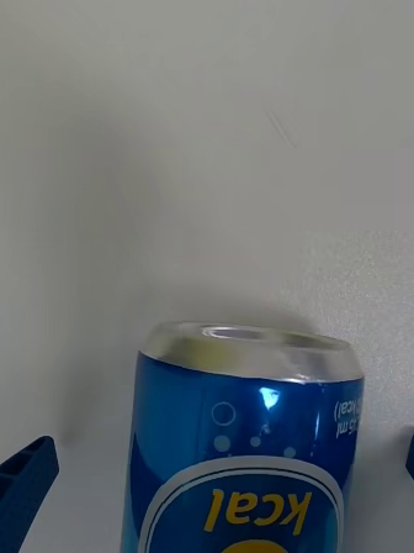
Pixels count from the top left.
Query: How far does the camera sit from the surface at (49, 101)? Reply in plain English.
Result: Seen from the camera, the surface at (49, 101) lies at a depth of 14.7 centimetres.
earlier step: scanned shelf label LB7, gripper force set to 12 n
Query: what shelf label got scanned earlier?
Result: LB7
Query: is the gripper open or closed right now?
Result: it's open, with its fingers spread apart.
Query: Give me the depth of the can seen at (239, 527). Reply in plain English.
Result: From where the picture was taken, the can seen at (239, 527) is about 8.7 centimetres away.
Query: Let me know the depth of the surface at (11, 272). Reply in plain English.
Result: The surface at (11, 272) sits 14.7 centimetres from the camera.
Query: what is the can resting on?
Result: it's on a plain, pale grey surface.
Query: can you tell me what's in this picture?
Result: a blue drink can with upside-down yellow kcal lettering sits against a plain pale grey surface, with dark gripper fingertips at the left and right edges.
